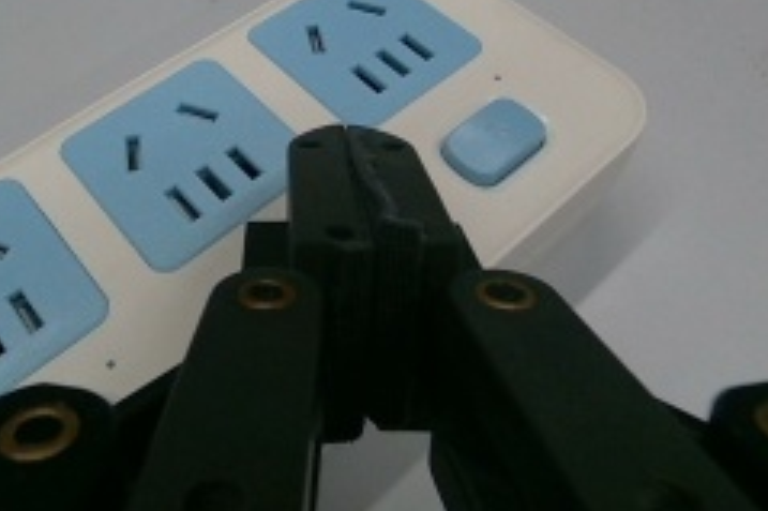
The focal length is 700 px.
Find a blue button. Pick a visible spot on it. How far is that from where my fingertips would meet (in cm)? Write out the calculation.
Where the fingertips would meet: pixel (358, 196), depth ≈ 11.2 cm
Blue button: pixel (493, 139), depth ≈ 11.9 cm
Forward = object depth - fingertip depth = 11.9 - 11.2 = 0.7 cm
Right of the fingertips ≈ 2.4 cm
Down from the fingertips ≈ -0.9 cm
Distance = sqrt(forward^2 + right^2 + down^2) = sqrt(0.7^2 + 2.4^2 + (-0.9)^2) = 2.7 cm
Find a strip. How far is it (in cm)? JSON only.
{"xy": [580, 94], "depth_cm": 12.7}
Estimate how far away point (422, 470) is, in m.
0.12
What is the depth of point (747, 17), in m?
0.18
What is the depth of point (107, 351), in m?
0.10
